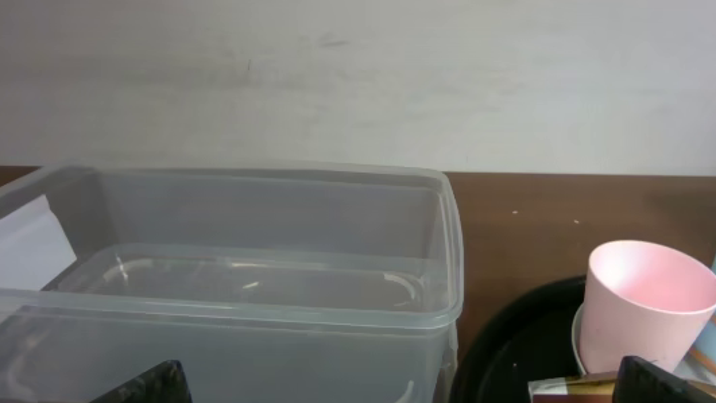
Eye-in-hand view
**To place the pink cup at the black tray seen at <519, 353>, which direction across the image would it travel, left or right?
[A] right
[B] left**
[B] left

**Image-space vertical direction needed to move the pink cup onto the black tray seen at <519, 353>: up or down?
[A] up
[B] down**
[B] down

